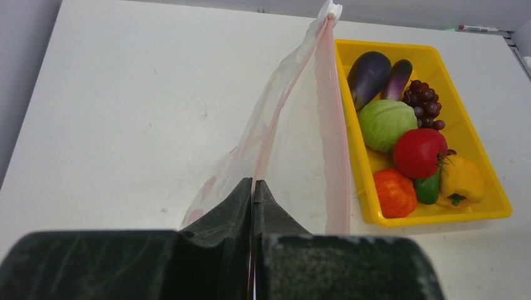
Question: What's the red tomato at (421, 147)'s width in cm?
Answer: 6.7 cm

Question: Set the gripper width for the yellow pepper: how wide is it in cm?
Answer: 7.0 cm

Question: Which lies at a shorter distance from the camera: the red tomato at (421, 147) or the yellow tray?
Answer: the red tomato

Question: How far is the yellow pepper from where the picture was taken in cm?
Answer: 44.3 cm

